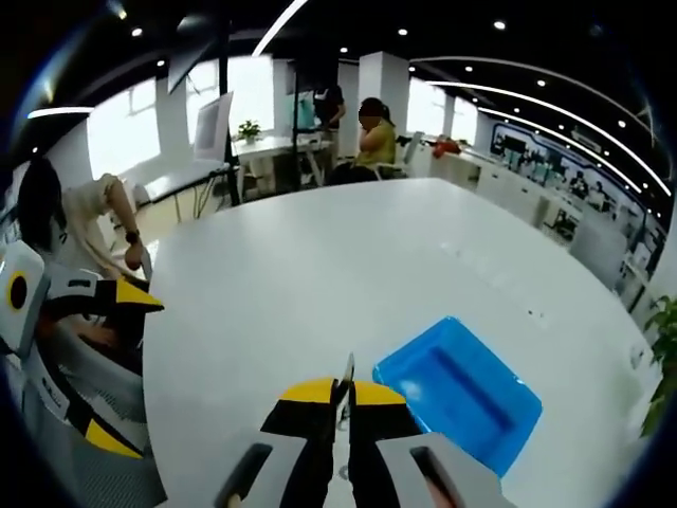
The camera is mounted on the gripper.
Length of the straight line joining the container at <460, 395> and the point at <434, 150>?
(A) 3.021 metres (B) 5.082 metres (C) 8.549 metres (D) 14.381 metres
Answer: A
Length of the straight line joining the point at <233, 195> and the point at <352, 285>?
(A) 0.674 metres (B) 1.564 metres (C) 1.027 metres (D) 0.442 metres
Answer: A
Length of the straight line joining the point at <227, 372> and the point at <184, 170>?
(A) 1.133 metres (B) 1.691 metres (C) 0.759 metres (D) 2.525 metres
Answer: C
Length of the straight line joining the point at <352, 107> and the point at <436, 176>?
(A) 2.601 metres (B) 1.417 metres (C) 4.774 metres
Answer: A
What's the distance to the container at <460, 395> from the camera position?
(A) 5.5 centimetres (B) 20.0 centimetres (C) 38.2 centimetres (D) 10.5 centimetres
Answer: B
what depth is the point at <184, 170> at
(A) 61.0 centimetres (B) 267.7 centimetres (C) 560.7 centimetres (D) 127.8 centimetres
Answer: A
